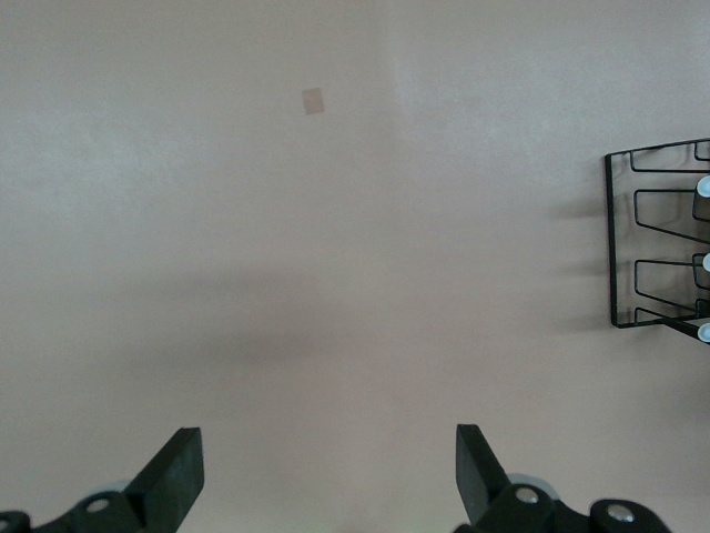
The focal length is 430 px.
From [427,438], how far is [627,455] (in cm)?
28.3

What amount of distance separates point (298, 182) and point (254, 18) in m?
0.202

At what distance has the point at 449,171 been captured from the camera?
0.541 metres

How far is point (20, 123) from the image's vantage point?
1.813 ft

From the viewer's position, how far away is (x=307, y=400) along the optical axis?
23.96 inches

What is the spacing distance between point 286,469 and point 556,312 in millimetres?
442

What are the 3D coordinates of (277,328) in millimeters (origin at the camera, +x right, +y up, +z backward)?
(-111, -78, -590)

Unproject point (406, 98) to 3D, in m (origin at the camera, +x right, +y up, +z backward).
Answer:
(0.059, 0.212, -0.527)

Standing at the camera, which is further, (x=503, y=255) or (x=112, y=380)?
(x=112, y=380)

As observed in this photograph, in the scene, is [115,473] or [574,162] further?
[115,473]

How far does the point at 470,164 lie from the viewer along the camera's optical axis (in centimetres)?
53.9

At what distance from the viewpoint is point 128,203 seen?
567mm

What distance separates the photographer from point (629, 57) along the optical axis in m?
0.507

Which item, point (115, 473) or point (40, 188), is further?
point (115, 473)

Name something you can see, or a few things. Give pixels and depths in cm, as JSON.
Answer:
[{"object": "holder", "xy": [656, 268], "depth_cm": 55.2}]

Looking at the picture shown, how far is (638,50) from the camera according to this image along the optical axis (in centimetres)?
50.5

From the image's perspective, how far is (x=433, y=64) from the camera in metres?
0.518

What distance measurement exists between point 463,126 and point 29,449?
0.777m
